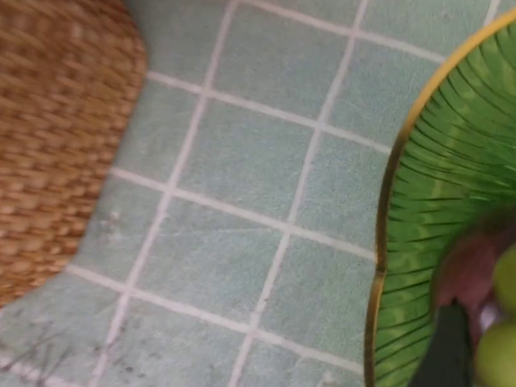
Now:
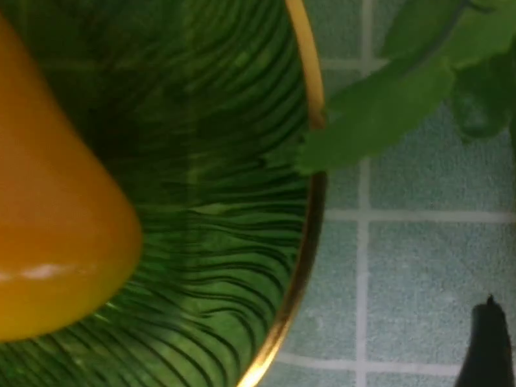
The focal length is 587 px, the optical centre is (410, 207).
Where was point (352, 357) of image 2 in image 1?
out of view
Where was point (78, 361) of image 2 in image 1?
out of view
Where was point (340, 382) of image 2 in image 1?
out of view
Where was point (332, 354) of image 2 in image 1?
out of view
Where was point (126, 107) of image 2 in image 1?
out of view
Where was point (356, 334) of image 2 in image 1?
out of view
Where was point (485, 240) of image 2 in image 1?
out of view
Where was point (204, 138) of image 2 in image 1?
out of view
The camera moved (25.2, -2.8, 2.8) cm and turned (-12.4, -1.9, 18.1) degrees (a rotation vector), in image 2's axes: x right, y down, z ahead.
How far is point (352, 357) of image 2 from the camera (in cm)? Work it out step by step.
Same point in image 1: out of view, so can't triangulate
Depth by eye ~ 16.7 cm
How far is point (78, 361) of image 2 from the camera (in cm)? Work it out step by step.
Same point in image 1: out of view, so can't triangulate
Depth by eye ~ 17.3 cm
